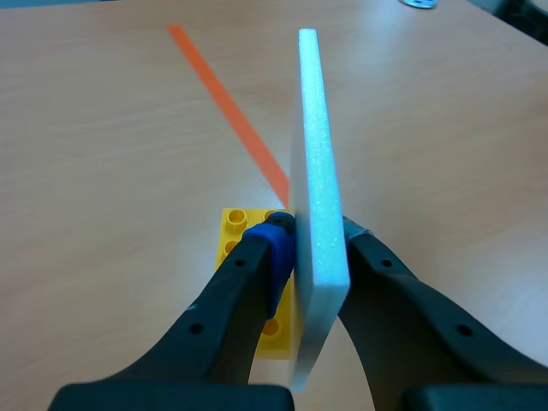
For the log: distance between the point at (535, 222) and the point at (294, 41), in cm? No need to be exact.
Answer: Looks like 37 centimetres.
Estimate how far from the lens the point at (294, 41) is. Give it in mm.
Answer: The camera is 479 millimetres from the point at (294, 41).
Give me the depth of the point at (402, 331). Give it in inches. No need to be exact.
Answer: Depth: 3 inches.
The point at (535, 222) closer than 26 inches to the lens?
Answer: Yes.
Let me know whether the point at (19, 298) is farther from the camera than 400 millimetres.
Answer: No.
